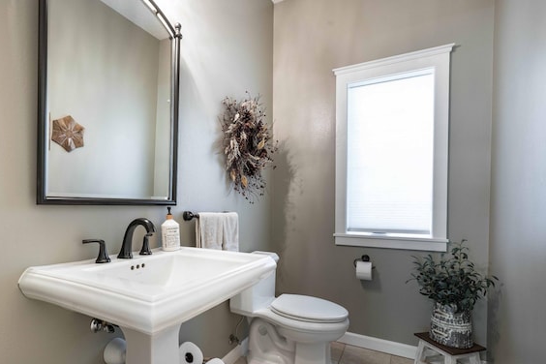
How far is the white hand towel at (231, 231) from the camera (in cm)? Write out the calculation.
Edge pixels: (230, 212), (230, 250)
Real size ≈ 24.3 cm
Apparent size = 250 − 212 = 38 px
Focal length ≈ 290 px
Distance from the camera = focal length × real size ÷ apparent size = 290 × 24.3 ÷ 38 = 185.4 cm
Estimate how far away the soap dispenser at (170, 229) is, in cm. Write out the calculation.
Edge pixels: (168, 206), (171, 251)
Real size ≈ 21.0 cm
Apparent size = √((171 − 168)² + (251 − 206)²) = 45 px
Distance from the camera = focal length × real size ÷ apparent size = 290 × 21.0 ÷ 45 = 135.3 cm
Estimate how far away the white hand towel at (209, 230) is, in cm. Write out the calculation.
Edge pixels: (209, 212), (209, 248)
Real size ≈ 20.9 cm
Apparent size = 248 − 212 = 36 px
Distance from the camera = focal length × real size ÷ apparent size = 290 × 20.9 ÷ 36 = 168.4 cm
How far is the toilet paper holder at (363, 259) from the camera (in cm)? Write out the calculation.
Edge pixels: (353, 266), (375, 266)
Real size ≈ 16.7 cm
Apparent size = 375 − 353 = 22 px
Distance from the camera = focal length × real size ÷ apparent size = 290 × 16.7 ÷ 22 = 220.1 cm
